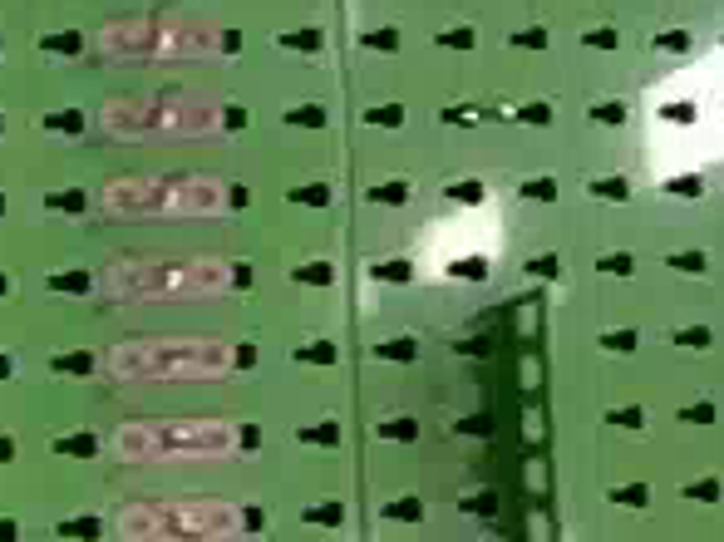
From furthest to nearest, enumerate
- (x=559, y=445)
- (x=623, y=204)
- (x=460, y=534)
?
1. (x=623, y=204)
2. (x=460, y=534)
3. (x=559, y=445)

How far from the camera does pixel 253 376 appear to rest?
649 millimetres

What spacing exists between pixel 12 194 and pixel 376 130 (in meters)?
0.23

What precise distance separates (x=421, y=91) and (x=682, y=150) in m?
0.18

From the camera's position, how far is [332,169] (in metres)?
0.68

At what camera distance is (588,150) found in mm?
712

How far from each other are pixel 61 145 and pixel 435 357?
266 millimetres

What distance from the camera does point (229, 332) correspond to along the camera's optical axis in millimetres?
650

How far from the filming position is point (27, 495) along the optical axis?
614mm

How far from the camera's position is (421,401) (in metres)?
0.67

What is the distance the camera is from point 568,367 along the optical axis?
0.62 metres

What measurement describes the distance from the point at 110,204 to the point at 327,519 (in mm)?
238

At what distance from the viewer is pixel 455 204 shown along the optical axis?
0.69m

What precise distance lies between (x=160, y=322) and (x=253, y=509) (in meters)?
0.13

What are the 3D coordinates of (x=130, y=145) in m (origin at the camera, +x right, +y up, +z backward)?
(-0.144, 0.077, -0.654)

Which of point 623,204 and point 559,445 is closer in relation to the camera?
point 559,445

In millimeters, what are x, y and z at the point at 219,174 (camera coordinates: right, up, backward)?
(-90, 59, -662)

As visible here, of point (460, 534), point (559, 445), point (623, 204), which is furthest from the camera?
point (623, 204)

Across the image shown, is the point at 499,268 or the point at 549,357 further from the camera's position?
the point at 499,268

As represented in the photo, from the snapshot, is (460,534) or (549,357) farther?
(460,534)

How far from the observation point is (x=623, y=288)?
0.70 metres

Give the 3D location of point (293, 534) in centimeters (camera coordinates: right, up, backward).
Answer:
(-4.3, -16.2, -64.2)

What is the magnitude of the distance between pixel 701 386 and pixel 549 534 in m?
0.16
